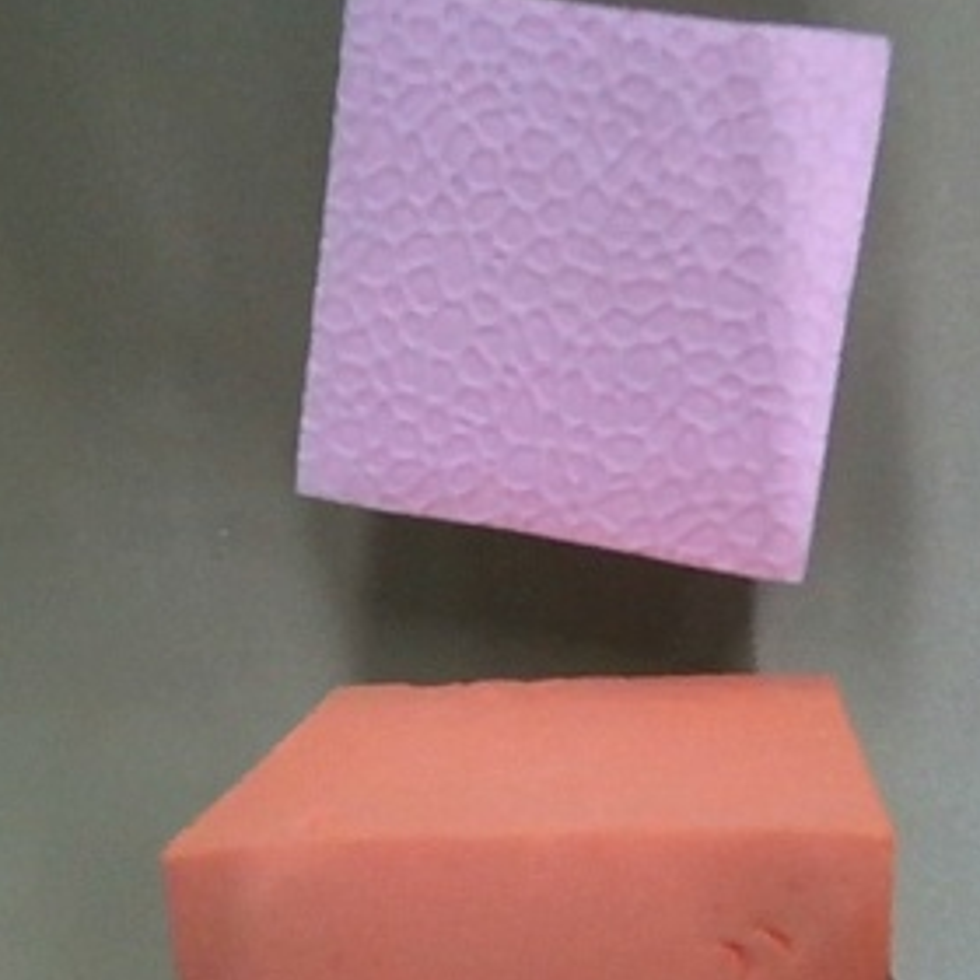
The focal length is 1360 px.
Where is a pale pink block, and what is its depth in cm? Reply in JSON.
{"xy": [596, 208], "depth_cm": 14.8}
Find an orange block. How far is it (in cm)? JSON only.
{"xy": [533, 946], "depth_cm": 11.2}
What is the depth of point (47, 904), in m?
0.241
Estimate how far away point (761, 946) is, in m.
0.113
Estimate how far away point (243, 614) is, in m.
0.227
